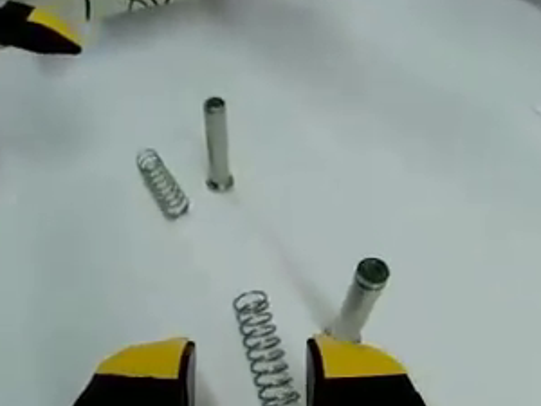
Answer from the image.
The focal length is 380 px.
What is the depth value of the spot at column 154, row 55 in centimeters? Answer in a sentence.
I'd estimate 37.0cm.
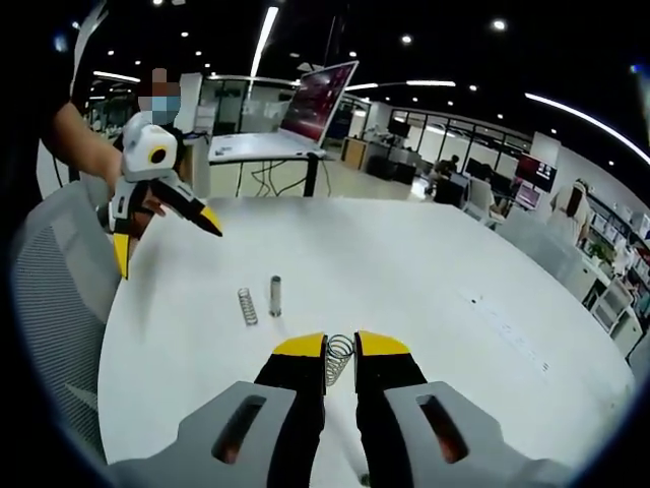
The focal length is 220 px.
What is the depth value of the spot at column 282, row 105 in centimeters? Answer in a sentence.
I'd estimate 473.7cm.
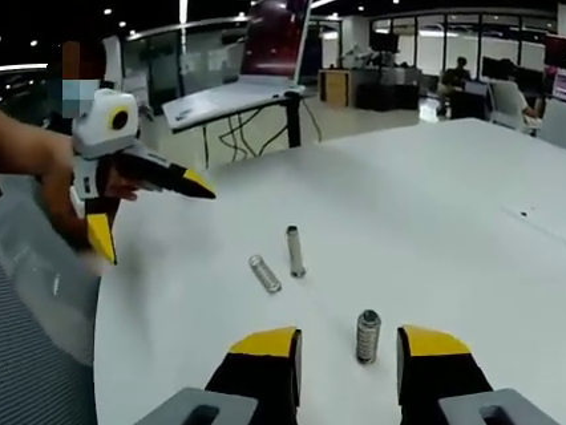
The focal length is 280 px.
What is the depth value of the spot at column 445, row 250 in centimeters? Answer in a sentence.
I'd estimate 28.8cm.
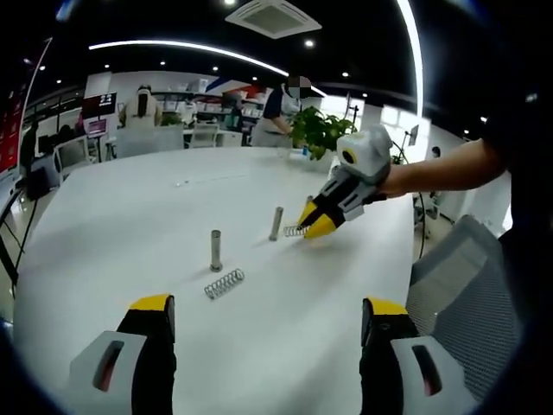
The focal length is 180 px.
What is the depth value of the spot at column 354, row 87 in centimeters? Answer in a sentence.
I'd estimate 374.3cm.
